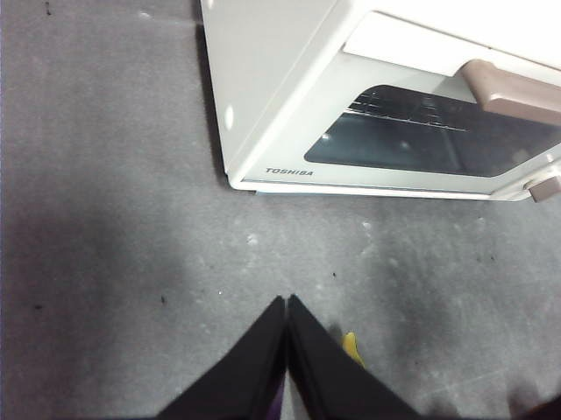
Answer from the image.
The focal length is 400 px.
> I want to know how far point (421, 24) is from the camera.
18.4 centimeters
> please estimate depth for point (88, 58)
33.6 centimeters
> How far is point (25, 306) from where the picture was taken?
24.2 centimeters
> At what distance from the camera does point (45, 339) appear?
23.9 centimeters
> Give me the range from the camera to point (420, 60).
20.6 centimeters
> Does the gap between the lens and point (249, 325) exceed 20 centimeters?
yes
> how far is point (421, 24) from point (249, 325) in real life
22.5 centimeters
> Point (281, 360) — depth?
10.2 centimeters
